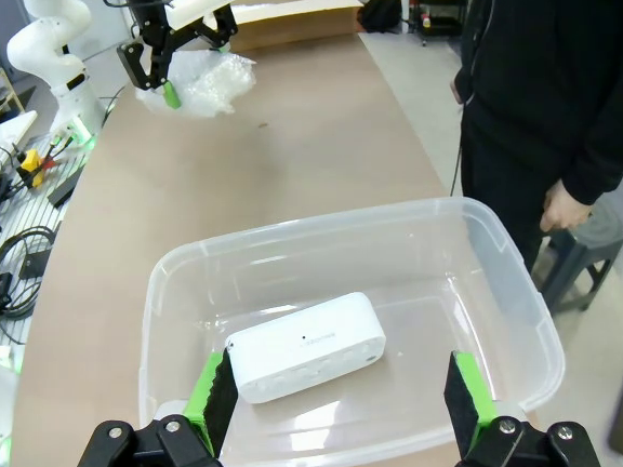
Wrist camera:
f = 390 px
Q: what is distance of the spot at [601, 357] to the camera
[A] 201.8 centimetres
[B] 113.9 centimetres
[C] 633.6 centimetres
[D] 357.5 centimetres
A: B
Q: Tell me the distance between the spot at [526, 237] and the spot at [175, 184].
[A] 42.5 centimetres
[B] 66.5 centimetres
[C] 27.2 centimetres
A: B
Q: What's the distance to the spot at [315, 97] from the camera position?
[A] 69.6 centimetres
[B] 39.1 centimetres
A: A
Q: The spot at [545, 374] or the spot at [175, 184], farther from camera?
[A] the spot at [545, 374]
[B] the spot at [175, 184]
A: B
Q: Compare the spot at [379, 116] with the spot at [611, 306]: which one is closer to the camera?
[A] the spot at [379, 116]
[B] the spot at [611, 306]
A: A
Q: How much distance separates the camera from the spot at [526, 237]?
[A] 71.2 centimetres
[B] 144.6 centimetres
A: A
